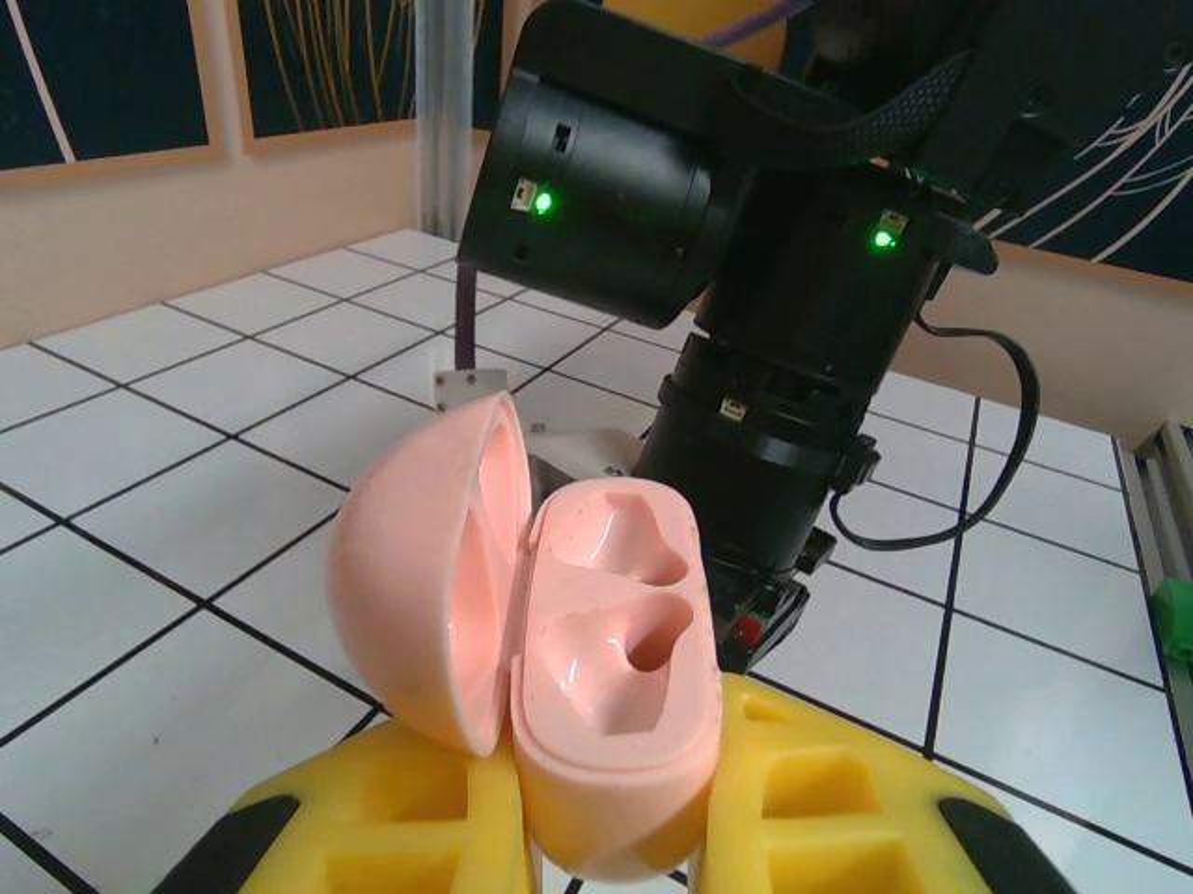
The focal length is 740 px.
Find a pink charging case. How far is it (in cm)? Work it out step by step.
Location: (573, 623)
Edge pixels: (381, 461), (712, 768)
Apparent span = √((712 - 381)² + (768 - 461)²) = 451 px
Physical span ≈ 4.3 cm
Distance from the camera = focal length · physical span / apparent span = 740 · 4.3 / 451 = 7.1 cm
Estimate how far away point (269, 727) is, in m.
0.278
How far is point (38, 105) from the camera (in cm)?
46.7
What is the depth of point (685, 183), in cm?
17.1
